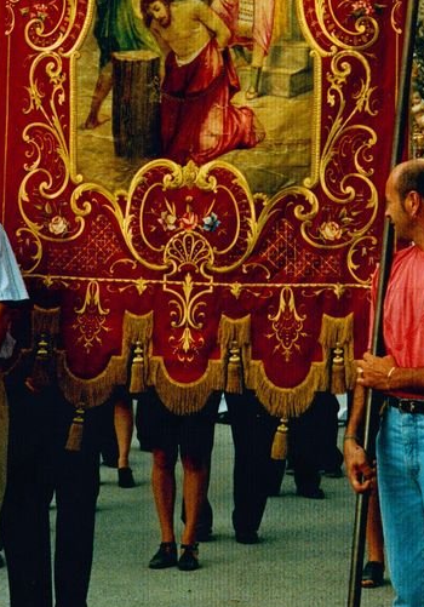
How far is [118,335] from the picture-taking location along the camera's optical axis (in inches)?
246

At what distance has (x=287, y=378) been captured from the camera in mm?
6164

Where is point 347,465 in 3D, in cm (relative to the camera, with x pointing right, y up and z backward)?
(41, -49, -519)

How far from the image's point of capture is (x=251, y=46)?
6.12m

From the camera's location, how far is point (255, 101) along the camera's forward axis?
613 centimetres

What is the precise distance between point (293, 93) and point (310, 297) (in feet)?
2.40

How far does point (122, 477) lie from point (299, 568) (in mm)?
2468

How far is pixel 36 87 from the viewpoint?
6.33 meters

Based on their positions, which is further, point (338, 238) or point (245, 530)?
point (245, 530)

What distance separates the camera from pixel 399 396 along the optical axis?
5201 mm

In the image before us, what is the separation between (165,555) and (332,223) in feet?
7.77

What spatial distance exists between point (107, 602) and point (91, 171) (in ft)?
6.41

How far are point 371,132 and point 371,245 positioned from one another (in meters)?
0.40

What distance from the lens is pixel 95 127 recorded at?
627 cm

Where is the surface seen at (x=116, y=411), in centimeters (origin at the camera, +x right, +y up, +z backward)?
(-59, -66, -1058)

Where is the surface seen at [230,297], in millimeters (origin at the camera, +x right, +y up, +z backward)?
(68, 22, -6169)

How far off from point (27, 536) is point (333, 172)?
1848 mm

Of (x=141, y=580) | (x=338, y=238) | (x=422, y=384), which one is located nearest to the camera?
(x=422, y=384)

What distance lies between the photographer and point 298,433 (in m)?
9.78

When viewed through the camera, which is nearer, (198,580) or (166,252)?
(166,252)

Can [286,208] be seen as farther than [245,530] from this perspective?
No

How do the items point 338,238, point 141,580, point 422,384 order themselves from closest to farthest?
point 422,384 → point 338,238 → point 141,580

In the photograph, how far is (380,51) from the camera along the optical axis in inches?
239
